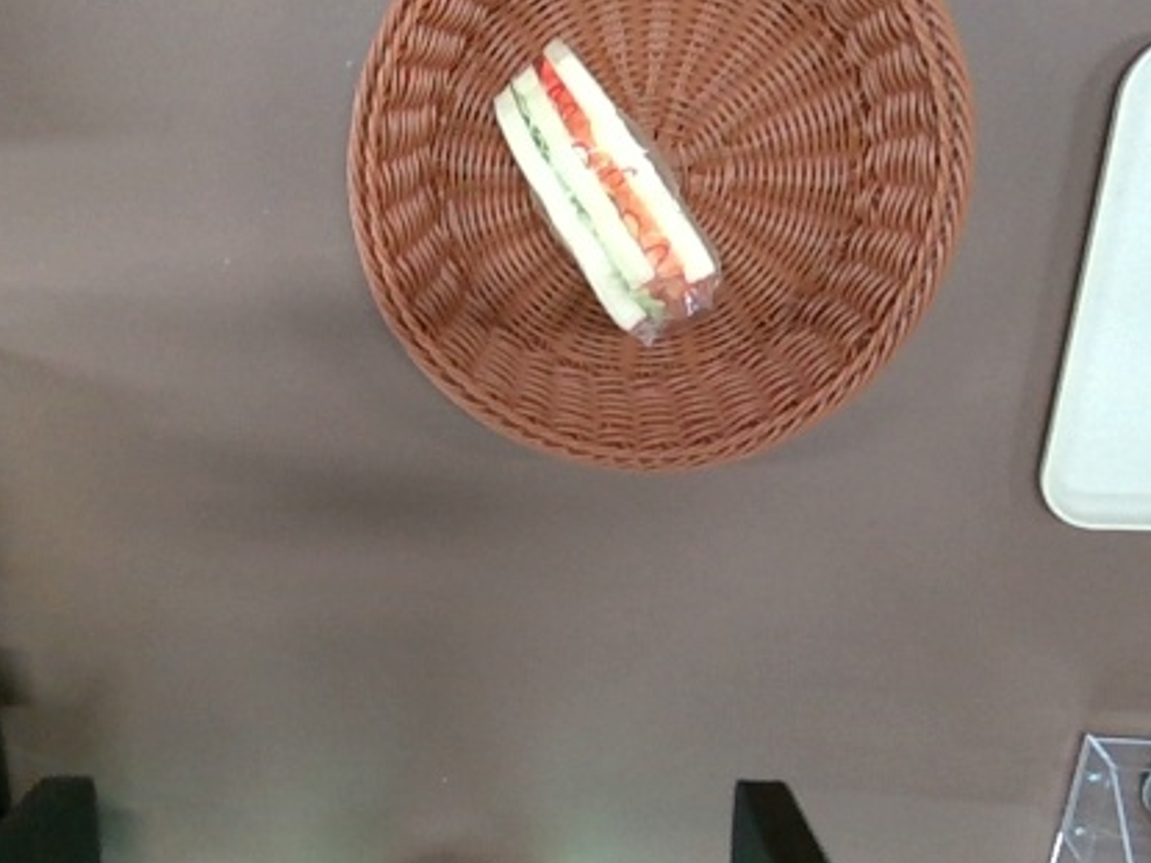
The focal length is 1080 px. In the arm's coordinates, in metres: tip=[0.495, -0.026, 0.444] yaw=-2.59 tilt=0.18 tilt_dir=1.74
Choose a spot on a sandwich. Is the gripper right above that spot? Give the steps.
Sandwich: at (603, 192)
Spot straight below the gripper: (529, 283)
Gap right in the image ≈ 0.035 m
Gap up in the image ≈ 0.056 m
Image right, in the arm's axes = (cos(yaw), sin(yaw)) = (cos(-2.59), sin(-2.59)) = (-0.852, -0.524)
Image up, in the arm's axes = (-sin(yaw), cos(yaw)) = (0.524, -0.852)
Move = gap right · image right + gap up · image up = 0.035 · (-0.852, -0.524) + 0.056 · (0.524, -0.852) = (0.000, -0.066) m
Goal = tip + move = (0.495, -0.026) + (0.000, -0.066) = (0.495, -0.092) m
Distance to move = √(0.000² + (-0.066)²) = 0.066 m
Lined up (within 0.02 m)? 0.066 ≥ 0.02, so no
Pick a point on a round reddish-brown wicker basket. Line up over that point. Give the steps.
Round reddish-brown wicker basket: at (442, 301)
Spot straight below the gripper: (529, 283)
Gap right in the image ≈ -0.044 m
Gap up in the image ≈ -0.005 m
Image right, in the arm's axes = (cos(yaw), sin(yaw)) = (cos(-2.59), sin(-2.59)) = (-0.852, -0.524)
Image up, in the arm's axes = (-sin(yaw), cos(yaw)) = (0.524, -0.852)
Move = gap right · image right + gap up · image up = -0.044 · (-0.852, -0.524) + (-0.005) · (0.524, -0.852) = (0.035, 0.027) m
Goal = tip + move = (0.495, -0.026) + (0.035, 0.027) = (0.530, 0.001) m
Distance to move = √(0.035² + 0.027²) = 0.044 m
Lined up before the move (within 0.02 m)? 0.044 ≥ 0.02, so no
